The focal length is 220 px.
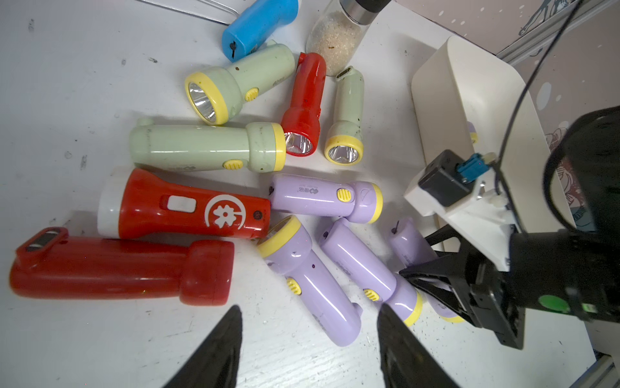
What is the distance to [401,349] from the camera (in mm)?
71

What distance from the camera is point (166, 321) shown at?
0.171 metres

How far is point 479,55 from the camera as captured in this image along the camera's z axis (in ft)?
1.260

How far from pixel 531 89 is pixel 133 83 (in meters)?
0.893

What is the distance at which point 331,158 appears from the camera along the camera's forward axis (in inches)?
10.50

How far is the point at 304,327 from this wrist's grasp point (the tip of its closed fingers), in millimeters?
142

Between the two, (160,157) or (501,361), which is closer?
(160,157)

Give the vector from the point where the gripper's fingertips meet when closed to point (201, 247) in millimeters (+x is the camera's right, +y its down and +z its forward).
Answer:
(-79, -10, 67)

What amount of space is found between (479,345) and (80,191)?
1.609 feet

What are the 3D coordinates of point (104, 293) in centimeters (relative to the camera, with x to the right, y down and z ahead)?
(-12.9, 6.1, 13.7)

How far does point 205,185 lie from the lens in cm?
20.6

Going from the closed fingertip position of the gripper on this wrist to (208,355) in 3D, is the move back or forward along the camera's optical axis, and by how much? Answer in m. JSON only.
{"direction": "back", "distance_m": 0.027}

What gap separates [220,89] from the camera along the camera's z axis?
18.8 cm

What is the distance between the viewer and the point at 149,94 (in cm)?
20.4

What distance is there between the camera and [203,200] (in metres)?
0.171

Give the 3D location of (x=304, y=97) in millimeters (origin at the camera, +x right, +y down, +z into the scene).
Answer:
(-4, -95, 238)

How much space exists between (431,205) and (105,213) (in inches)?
9.31

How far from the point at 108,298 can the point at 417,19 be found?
0.639 m

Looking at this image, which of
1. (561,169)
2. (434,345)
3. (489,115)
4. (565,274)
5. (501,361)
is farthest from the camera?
(561,169)

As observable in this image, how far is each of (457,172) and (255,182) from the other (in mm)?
181

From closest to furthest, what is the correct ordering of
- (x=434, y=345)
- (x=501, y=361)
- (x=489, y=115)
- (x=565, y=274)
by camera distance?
(x=565, y=274)
(x=434, y=345)
(x=501, y=361)
(x=489, y=115)

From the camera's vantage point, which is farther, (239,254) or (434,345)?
(434,345)

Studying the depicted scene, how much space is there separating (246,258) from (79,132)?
0.548ft

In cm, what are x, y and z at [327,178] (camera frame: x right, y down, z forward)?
(2.3, -1.3, 26.8)

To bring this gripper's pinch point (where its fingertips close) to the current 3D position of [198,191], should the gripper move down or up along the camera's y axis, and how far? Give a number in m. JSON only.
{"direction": "up", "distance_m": 0.049}

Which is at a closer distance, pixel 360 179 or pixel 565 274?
pixel 565 274

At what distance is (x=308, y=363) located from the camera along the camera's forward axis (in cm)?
20.8
